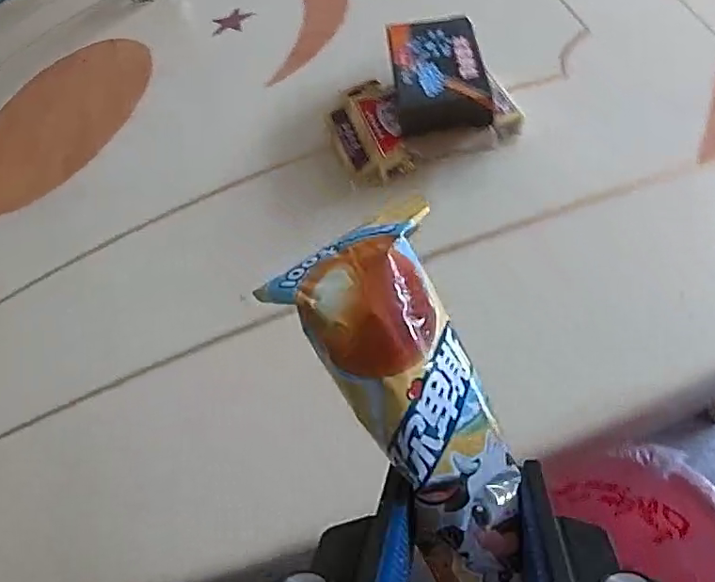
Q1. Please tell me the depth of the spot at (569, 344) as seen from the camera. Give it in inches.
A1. Roughly 10.4in.

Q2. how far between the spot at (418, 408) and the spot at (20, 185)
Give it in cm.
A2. Roughly 44.2cm.

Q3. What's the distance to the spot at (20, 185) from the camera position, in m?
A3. Roughly 0.413m.

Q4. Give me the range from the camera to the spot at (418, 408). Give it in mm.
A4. Roughly 99mm.

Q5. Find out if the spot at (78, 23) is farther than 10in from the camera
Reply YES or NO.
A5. YES.

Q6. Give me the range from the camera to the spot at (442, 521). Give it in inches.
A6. Roughly 3.9in.

